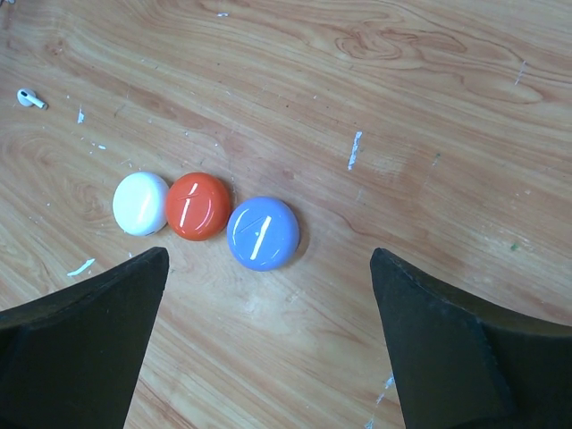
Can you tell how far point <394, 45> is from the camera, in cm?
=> approximately 22.5 cm
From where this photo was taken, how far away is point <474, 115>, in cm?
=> approximately 20.5 cm
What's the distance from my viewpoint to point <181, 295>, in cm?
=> approximately 26.2 cm
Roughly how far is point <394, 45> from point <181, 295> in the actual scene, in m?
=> approximately 0.230 m
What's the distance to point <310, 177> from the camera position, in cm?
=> approximately 23.6 cm
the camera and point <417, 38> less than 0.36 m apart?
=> yes
